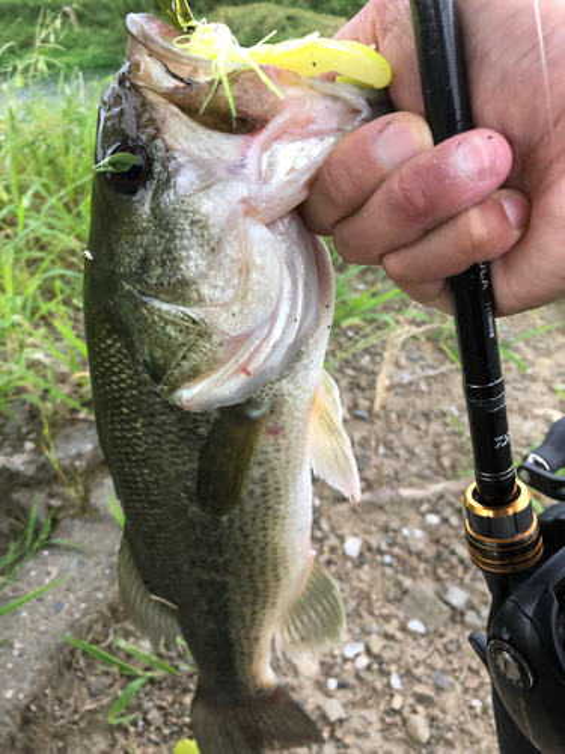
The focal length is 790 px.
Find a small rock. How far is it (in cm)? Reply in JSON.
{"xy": [424, 606], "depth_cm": 59.3}
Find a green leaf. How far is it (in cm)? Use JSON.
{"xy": [104, 656], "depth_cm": 53.9}
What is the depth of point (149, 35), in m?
0.320
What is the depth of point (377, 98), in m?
0.347
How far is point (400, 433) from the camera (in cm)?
70.0
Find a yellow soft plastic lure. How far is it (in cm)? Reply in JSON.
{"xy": [284, 58], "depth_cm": 32.2}
